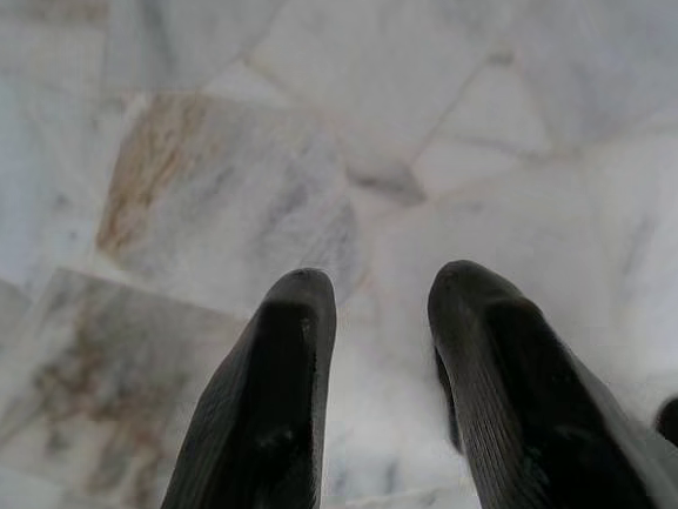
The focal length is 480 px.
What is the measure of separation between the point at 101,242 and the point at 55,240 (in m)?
0.093

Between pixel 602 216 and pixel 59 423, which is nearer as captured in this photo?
pixel 602 216

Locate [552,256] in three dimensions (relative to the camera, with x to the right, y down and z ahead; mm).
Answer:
(295, 3, 652)

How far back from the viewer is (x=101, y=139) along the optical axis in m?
0.823

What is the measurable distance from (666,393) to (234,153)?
0.695 metres

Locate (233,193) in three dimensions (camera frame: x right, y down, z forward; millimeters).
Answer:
(-161, -93, 737)

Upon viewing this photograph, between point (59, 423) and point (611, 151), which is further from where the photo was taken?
point (59, 423)

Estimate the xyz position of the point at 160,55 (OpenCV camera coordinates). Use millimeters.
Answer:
(-306, -340, 823)

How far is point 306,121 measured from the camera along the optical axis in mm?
728

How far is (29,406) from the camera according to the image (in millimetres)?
812

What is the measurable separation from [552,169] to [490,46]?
0.204 m

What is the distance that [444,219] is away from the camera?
26.65 inches

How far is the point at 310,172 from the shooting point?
2.348 feet

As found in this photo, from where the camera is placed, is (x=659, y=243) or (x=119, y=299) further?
(x=119, y=299)

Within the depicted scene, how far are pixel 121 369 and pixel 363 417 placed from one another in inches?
15.39

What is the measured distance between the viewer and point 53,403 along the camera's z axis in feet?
2.626

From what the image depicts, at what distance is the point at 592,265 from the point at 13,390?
939mm

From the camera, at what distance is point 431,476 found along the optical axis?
65.3 cm

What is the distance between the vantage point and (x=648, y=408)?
61.9 cm

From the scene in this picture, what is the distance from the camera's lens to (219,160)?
75.2 cm

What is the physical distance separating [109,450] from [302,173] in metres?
0.533
